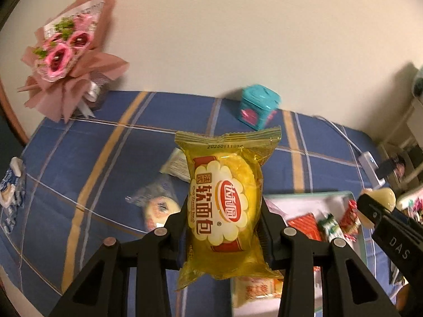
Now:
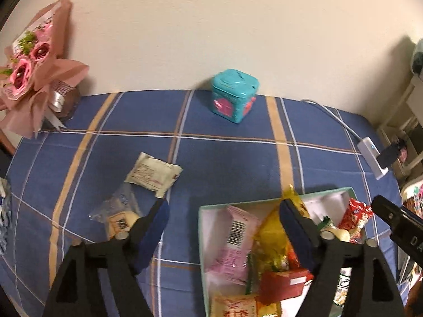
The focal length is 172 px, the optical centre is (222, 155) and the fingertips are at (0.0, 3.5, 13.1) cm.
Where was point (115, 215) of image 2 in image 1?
[154, 199]
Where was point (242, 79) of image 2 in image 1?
[267, 94]
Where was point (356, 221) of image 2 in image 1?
[354, 218]
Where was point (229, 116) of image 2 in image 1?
[253, 125]
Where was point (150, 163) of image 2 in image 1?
[185, 158]
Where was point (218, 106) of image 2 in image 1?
[245, 115]
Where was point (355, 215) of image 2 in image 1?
[353, 213]
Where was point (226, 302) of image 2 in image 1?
[249, 278]
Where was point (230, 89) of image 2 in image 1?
[257, 102]
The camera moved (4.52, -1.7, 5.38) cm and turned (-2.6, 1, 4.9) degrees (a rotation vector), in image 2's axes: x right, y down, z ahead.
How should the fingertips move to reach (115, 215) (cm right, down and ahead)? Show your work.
Match in image 1: (154, 199)
Lens distortion: too large to triangulate
Depth by eye: about 18.8 cm
Right of the camera: about -14.5 cm
Down from the camera: about 8.1 cm
Offset = (right, down, depth) - fingertips = (-14.5, 8.1, 18.8) - (0.0, 3.5, 13.1) = (-14.5, 4.6, 5.7) cm
Between the fingers? no
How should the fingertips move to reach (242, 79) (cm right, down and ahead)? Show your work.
Match in image 1: (267, 94)
Lens distortion: too large to triangulate
Depth by eye: about 31.3 cm
Right of the camera: about 3.8 cm
Down from the camera: about -14.9 cm
Offset = (right, down, depth) - fingertips = (3.8, -14.9, 31.3) - (0.0, 3.5, 13.1) = (3.8, -18.4, 18.2) cm
Between the fingers? no
